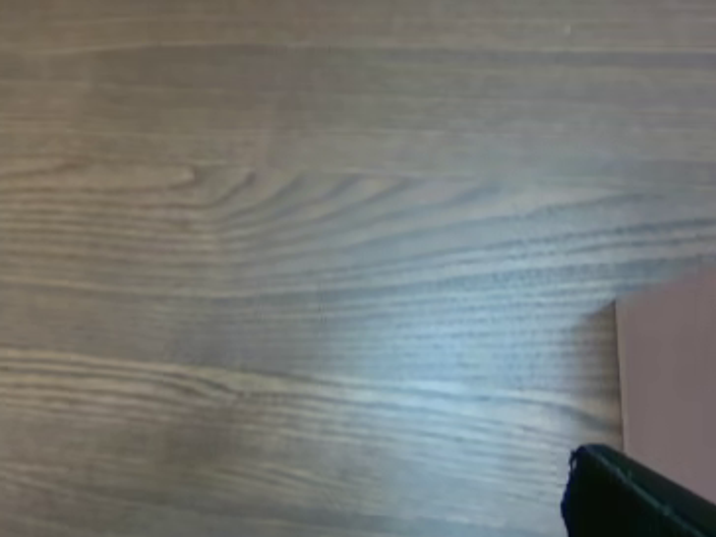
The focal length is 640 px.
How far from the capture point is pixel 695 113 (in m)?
0.413

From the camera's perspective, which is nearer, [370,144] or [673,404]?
[673,404]

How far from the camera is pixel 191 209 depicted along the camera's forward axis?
1.268ft

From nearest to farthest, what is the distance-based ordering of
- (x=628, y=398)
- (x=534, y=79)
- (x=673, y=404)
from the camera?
(x=673, y=404), (x=628, y=398), (x=534, y=79)

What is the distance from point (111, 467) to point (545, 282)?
10.62 inches

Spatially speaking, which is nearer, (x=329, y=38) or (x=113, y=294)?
(x=113, y=294)

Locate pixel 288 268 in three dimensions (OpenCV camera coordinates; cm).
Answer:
(-4.3, 0.0, 38.1)

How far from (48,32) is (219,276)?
0.710ft

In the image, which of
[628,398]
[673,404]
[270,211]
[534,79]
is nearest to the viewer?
[673,404]

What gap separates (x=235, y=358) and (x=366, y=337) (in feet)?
0.253

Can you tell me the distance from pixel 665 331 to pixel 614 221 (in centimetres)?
9.1

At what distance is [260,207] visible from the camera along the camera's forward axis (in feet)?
1.275

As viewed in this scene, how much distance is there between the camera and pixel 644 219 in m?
0.397

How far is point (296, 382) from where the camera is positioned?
0.366 metres

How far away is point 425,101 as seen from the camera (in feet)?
1.339

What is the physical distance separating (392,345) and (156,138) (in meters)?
0.197

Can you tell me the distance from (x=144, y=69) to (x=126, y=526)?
28.4cm

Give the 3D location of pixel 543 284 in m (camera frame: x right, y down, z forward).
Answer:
(0.104, 0.009, 0.386)

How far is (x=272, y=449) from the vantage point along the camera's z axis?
1.174ft

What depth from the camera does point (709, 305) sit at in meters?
0.292

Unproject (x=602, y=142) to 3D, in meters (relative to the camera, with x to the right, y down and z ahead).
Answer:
(0.144, -0.076, 0.406)

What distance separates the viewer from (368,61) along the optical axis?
16.26 inches

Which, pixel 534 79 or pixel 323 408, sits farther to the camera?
pixel 534 79
